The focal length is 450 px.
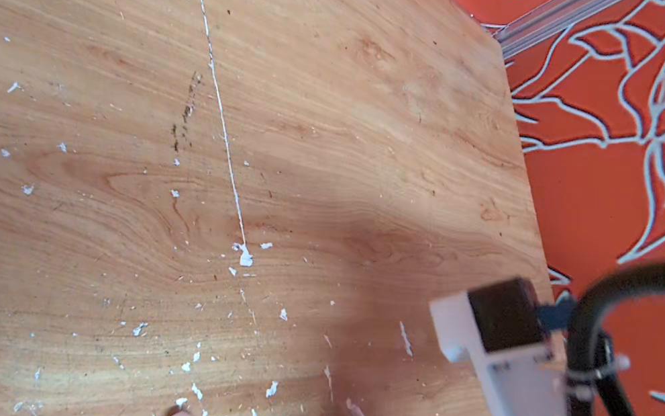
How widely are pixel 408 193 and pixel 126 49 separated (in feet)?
0.94

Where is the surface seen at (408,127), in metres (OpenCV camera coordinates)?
(0.070, -0.073, 0.492)

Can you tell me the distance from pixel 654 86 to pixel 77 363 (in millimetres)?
794

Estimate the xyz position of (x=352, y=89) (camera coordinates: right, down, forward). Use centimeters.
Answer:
(1.2, -9.6, 42.6)

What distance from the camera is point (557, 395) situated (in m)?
0.23

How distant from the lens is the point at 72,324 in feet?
0.60

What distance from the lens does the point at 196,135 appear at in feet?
0.89

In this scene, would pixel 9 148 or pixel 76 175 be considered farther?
pixel 76 175

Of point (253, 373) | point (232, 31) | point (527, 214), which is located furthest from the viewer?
point (527, 214)

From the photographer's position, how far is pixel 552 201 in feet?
2.57

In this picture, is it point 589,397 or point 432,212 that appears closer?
point 589,397

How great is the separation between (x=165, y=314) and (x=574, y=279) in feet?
2.23

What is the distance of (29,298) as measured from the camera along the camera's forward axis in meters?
0.17

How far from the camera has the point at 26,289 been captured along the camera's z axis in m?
0.17

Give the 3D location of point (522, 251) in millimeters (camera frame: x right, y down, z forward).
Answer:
(231, 55, 642)

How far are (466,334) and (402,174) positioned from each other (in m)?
0.23

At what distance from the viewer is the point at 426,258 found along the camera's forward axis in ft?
1.48

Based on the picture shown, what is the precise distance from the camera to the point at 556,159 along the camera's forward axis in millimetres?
792

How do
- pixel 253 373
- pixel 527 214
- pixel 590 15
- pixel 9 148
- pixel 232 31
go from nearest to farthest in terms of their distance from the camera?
1. pixel 9 148
2. pixel 253 373
3. pixel 232 31
4. pixel 527 214
5. pixel 590 15

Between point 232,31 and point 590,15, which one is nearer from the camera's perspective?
point 232,31

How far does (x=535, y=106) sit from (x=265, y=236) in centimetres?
65.3

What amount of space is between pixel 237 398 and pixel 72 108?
6.74 inches

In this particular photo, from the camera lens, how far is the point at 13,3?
0.666ft
